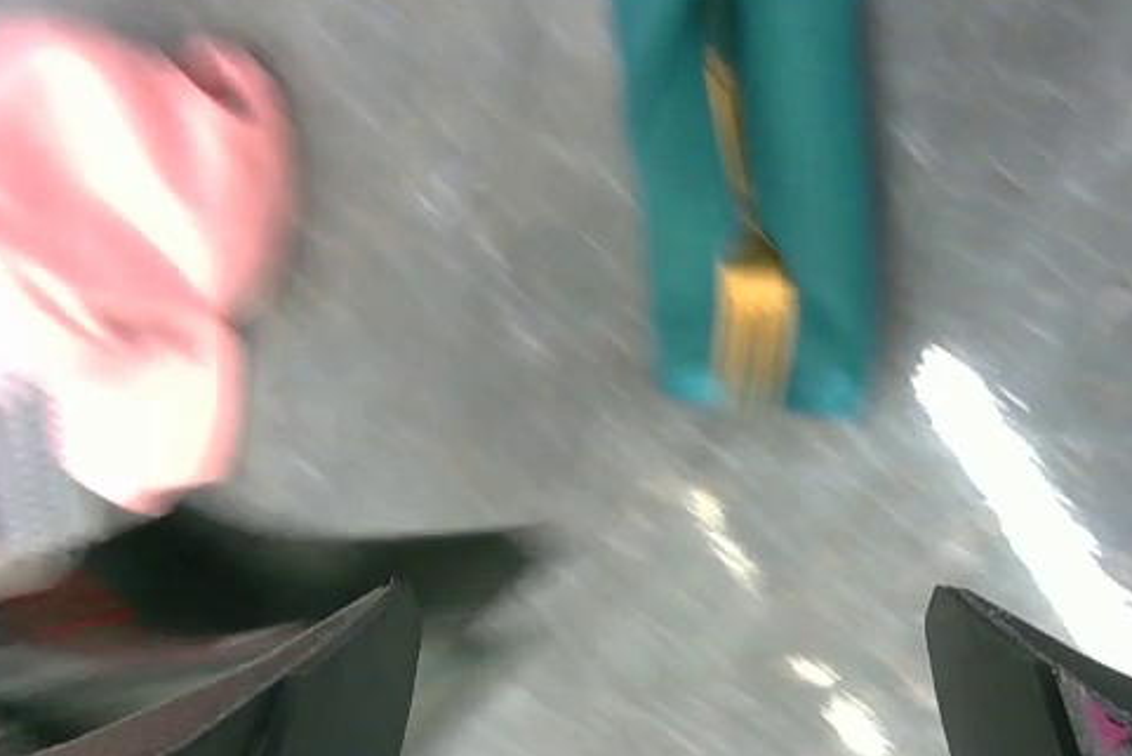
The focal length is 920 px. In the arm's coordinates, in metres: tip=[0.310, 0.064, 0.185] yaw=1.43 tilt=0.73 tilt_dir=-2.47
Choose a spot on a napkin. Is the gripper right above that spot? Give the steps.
Napkin: pixel (801, 123)
Where the gripper would land: (978, 365)
Offset right in the picture: about -0.055 m
Offset up in the picture: about 0.070 m
Picture right, in the arm's axes = (cos(yaw), sin(yaw)) = (cos(1.43), sin(1.43)) = (0.140, 0.990)
Picture up, in the arm's axes = (-sin(yaw), cos(yaw)) = (-0.990, 0.140)
Move = offset right * picture right + offset up * picture up = -0.055 * (0.140, 0.990) + 0.070 * (-0.990, 0.140) = (-0.077, -0.045) m
Target = tip + move = (0.310, 0.064) + (-0.077, -0.045) = (0.233, 0.019) m
Distance to move = sqrt((-0.077)^2 + (-0.045)^2) = 0.089 m
Lined up (within 0.02 m)? 0.089 >= 0.02, so no
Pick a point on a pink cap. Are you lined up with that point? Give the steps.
Pink cap: pixel (111, 241)
Where the gripper would land: (978, 365)
Offset right in the picture: about -0.359 m
Offset up in the picture: about 0.023 m
Picture right, in the arm's axes = (cos(yaw), sin(yaw)) = (cos(1.43), sin(1.43)) = (0.140, 0.990)
Picture up, in the arm's axes = (-sin(yaw), cos(yaw)) = (-0.990, 0.140)
Move = offset right * picture right + offset up * picture up = -0.359 * (0.140, 0.990) + 0.023 * (-0.990, 0.140) = (-0.073, -0.352) m
Target = tip + move = (0.310, 0.064) + (-0.073, -0.352) = (0.237, -0.288) m
Distance to move = sqrt((-0.073)^2 + (-0.352)^2) = 0.359 m
Lined up (within 0.02 m)? 0.359 >= 0.02, so no
